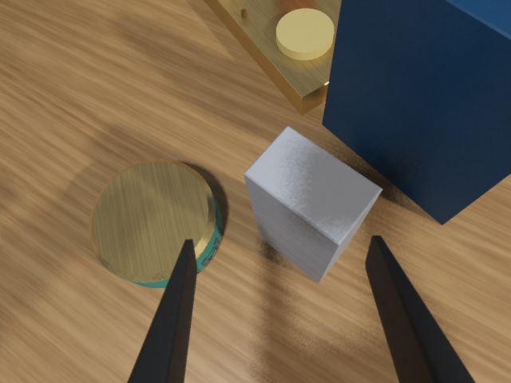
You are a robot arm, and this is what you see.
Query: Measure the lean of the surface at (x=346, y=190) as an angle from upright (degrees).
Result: 90
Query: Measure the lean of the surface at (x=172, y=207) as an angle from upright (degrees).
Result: 90
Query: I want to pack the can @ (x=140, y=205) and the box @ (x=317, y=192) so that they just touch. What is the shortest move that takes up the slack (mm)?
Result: 27
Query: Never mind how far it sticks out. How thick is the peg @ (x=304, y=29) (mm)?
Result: 45
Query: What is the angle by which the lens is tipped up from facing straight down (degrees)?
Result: 22
